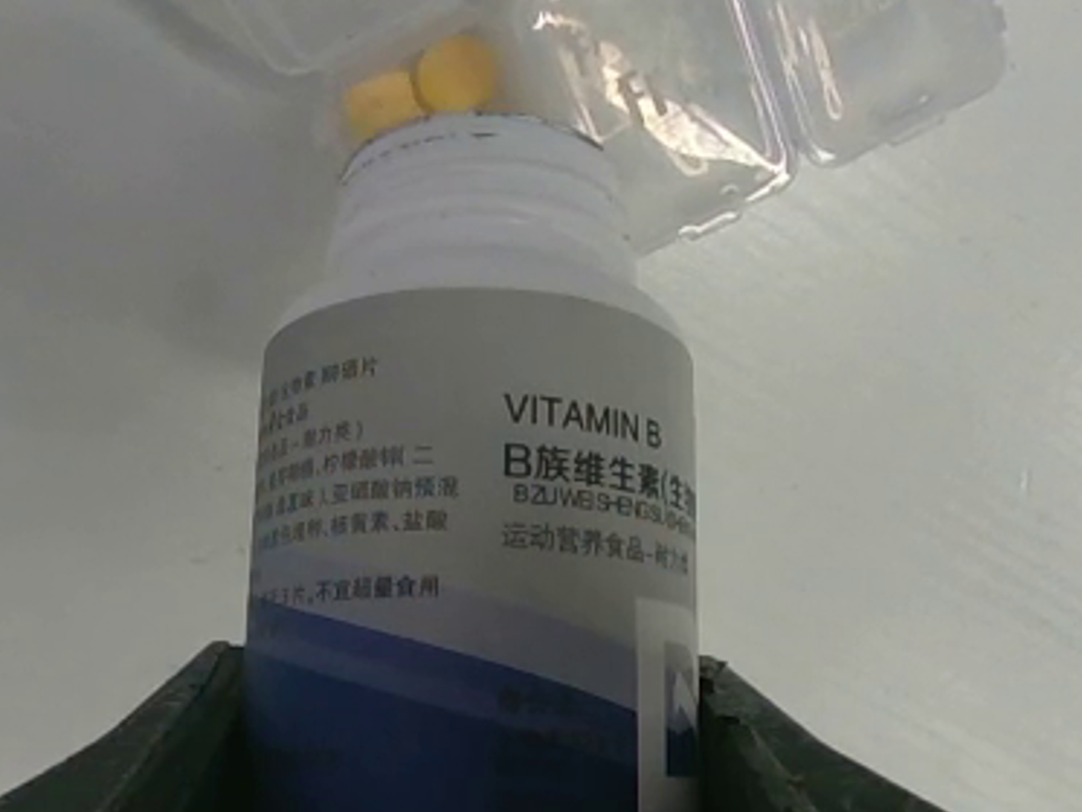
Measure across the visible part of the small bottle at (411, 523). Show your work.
Physical span ≈ 4.5 cm
Edge pixels: (256, 523), (694, 523)
Apparent span = 694 - 256 = 438 px
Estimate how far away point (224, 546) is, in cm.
20.2
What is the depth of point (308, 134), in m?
0.17
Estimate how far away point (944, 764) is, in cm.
24.3
